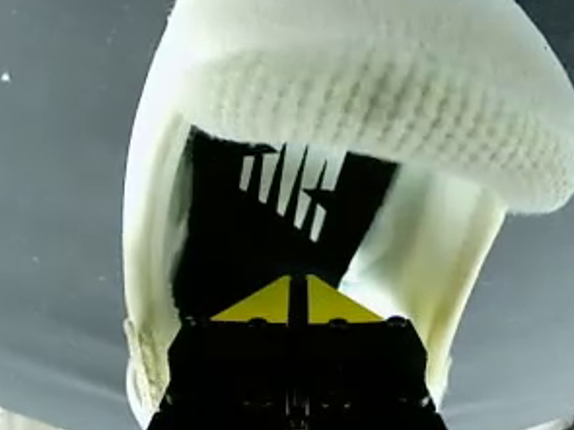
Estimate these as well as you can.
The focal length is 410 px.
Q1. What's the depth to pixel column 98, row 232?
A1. 17.8 cm

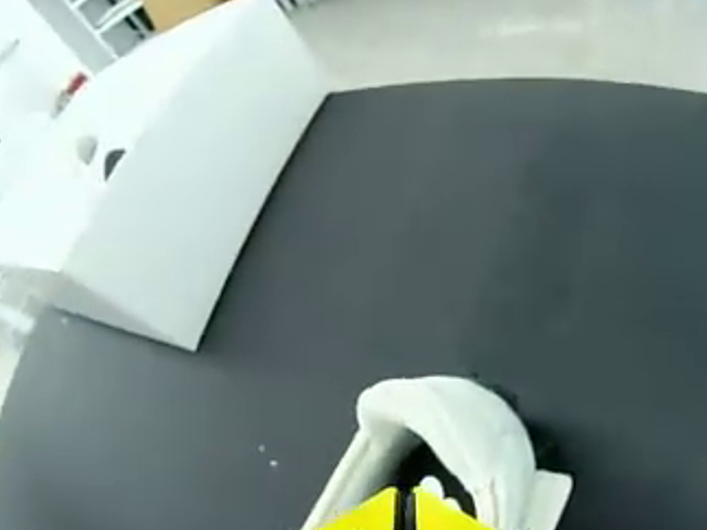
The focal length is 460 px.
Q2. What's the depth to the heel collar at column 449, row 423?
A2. 13.2 cm

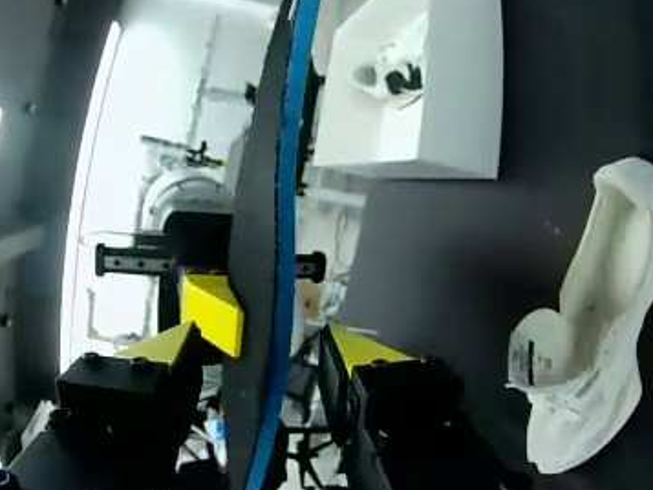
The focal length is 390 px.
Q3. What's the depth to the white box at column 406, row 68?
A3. 59.4 cm

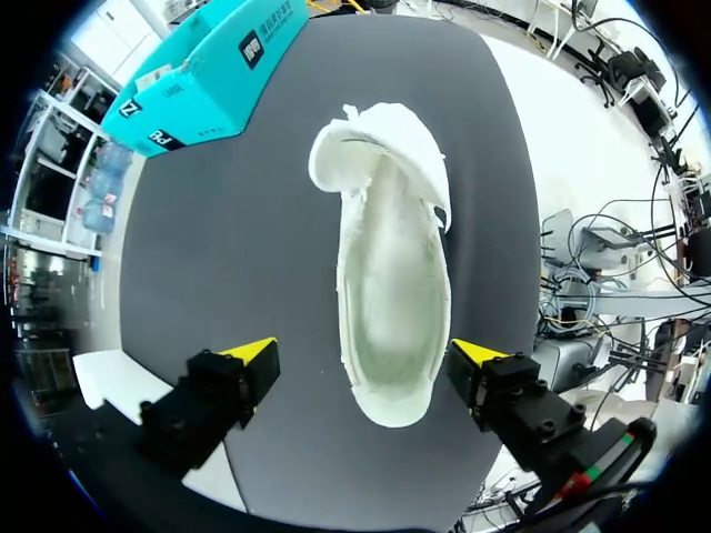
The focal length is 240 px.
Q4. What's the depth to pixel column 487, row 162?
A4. 24.5 cm

